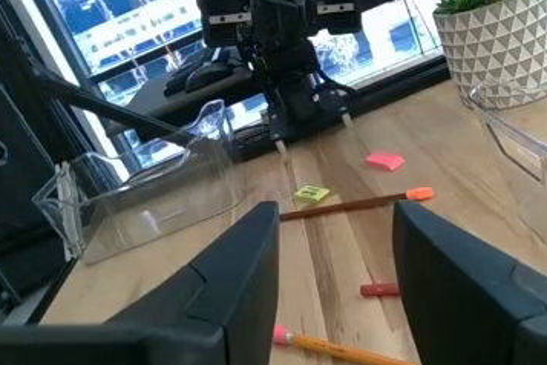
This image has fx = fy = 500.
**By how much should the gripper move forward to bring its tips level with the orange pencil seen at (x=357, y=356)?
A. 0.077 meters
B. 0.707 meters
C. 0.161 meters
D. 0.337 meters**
C

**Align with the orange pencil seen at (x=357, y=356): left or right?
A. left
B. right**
B

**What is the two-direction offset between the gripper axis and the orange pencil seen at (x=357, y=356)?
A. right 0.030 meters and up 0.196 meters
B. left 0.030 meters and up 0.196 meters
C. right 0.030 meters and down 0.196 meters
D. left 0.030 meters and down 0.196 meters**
C

